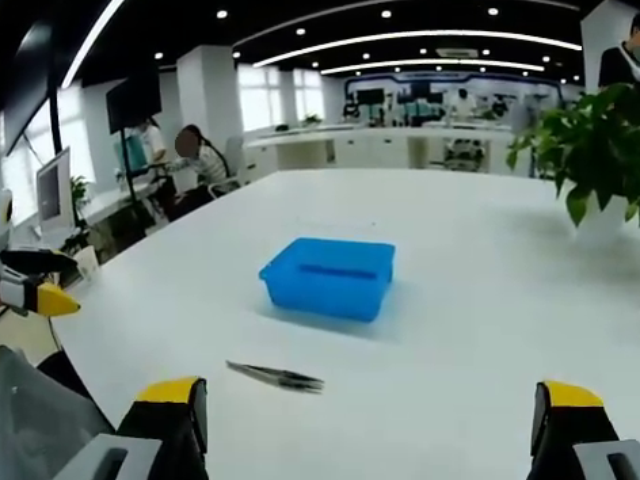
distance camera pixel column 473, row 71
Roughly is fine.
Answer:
4.29 m.
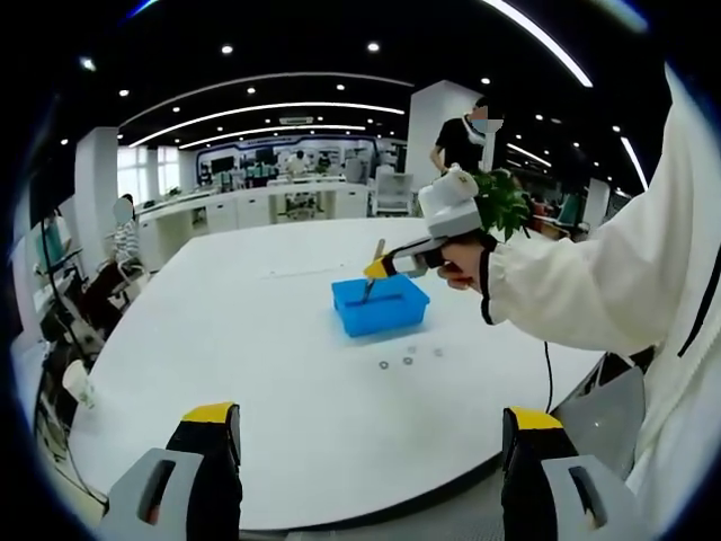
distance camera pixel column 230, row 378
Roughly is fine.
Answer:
0.31 m.
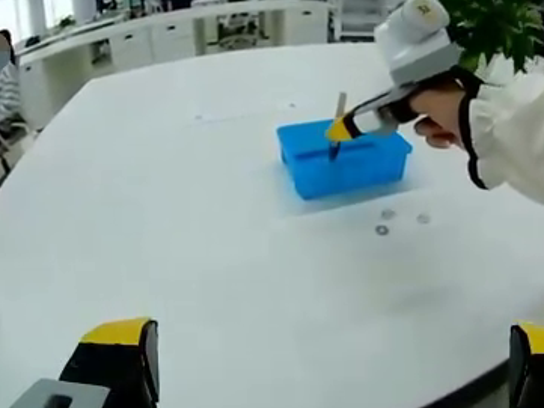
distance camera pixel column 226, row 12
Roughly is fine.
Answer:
2.44 m.
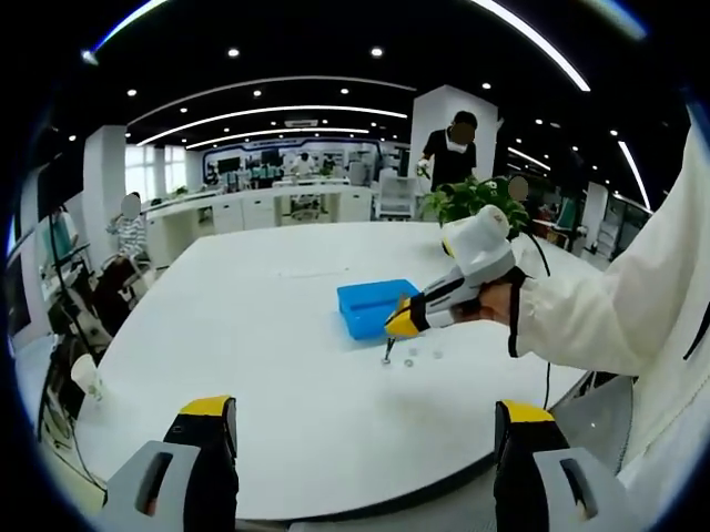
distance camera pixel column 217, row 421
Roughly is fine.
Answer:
0.07 m.
